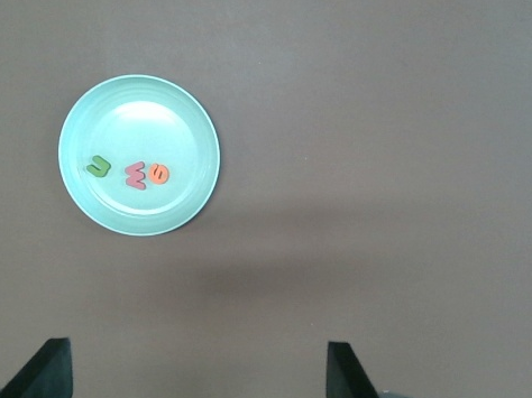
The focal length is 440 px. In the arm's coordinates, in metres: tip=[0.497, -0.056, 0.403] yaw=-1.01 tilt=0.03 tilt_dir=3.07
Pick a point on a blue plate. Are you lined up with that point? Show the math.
Blue plate: pixel (137, 139)
Spot straight below the gripper: (225, 195)
Gap right in the image ≈ -0.109 m
Gap up in the image ≈ 0.074 m
Image right, in the arm's axes = (cos(yaw), sin(yaw)) = (cos(-1.01), sin(-1.01)) = (0.532, -0.847)
Image up, in the arm's axes = (-sin(yaw), cos(yaw)) = (0.847, 0.532)
Move = gap right · image right + gap up · image up = -0.109 · (0.532, -0.847) + 0.074 · (0.847, 0.532) = (0.005, 0.132) m
New position = tip + move = (0.497, -0.056) + (0.005, 0.132) = (0.502, 0.076) m
Distance to move = √(0.005² + 0.132²) = 0.132 m
Lined up (within 0.02 m)? 0.132 ≥ 0.02, so no
